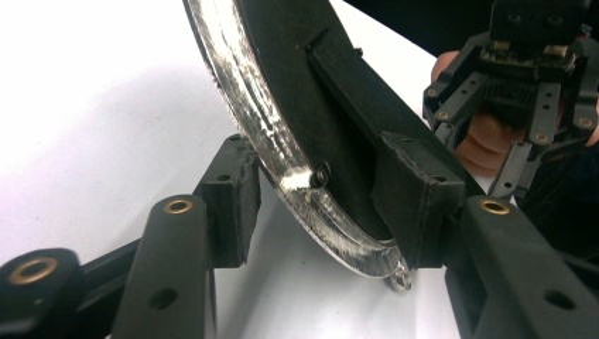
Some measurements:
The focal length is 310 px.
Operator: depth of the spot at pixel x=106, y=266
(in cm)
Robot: 6.6 centimetres
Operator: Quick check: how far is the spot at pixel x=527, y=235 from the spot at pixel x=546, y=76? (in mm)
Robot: 169 millimetres
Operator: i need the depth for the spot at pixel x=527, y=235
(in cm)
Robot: 6.5 centimetres
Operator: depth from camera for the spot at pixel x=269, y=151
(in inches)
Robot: 3.6 inches
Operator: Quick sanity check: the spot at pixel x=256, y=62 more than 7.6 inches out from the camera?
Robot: nope
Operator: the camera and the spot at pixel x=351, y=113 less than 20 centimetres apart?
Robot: yep
